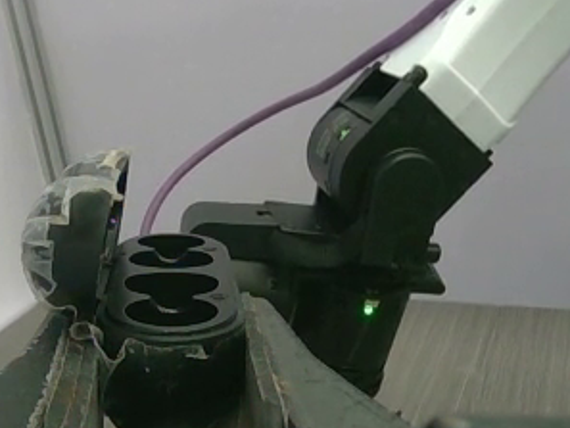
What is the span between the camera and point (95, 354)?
0.108 metres

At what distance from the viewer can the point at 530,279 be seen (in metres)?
0.832

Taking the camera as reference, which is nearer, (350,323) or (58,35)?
(350,323)

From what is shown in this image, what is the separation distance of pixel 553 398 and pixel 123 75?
0.602 m

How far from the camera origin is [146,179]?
975 mm

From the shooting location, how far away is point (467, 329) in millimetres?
758

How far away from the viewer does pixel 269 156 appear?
88.8 centimetres

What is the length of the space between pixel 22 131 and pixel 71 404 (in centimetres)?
95.0

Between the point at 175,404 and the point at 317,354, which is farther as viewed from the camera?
the point at 317,354

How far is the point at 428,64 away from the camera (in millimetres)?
348

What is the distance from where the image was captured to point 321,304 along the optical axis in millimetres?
373

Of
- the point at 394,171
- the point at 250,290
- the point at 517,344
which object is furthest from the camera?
the point at 517,344

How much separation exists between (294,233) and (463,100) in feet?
0.317

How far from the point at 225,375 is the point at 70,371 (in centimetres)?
2.7

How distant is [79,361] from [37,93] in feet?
3.086

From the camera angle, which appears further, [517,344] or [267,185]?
[267,185]

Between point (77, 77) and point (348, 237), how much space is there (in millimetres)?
697

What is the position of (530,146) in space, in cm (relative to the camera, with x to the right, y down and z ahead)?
(24.0, -6.6, 78.0)

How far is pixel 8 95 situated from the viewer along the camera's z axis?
0.947 metres

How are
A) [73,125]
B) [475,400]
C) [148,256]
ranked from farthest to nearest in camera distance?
[73,125]
[475,400]
[148,256]

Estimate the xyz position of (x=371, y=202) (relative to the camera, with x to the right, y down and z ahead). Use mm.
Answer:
(37, -5, 341)

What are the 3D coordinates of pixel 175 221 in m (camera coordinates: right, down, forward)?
(-0.144, 0.010, 0.980)

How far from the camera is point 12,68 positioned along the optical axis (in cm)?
95.3
